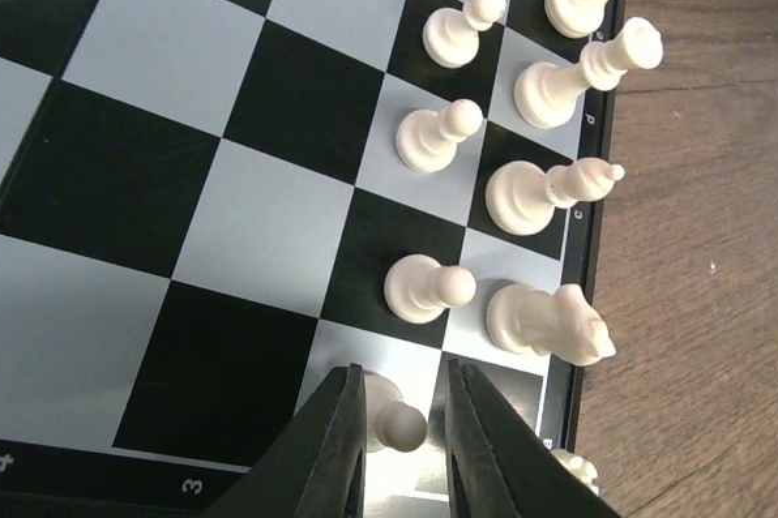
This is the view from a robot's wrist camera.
Tell me whether the jaws would still fall short of the knight once pushed 5 centimeters along their axis. Yes or no?
=> No
Which way should you move, and how far in each direction, so you point directly at the white pawn?
=> Move 0.1 centimeters left and 0.6 centimeters down.
Relative to my fingertips, how far to the side is the knight?
=> About 3.1 centimeters right, I think.
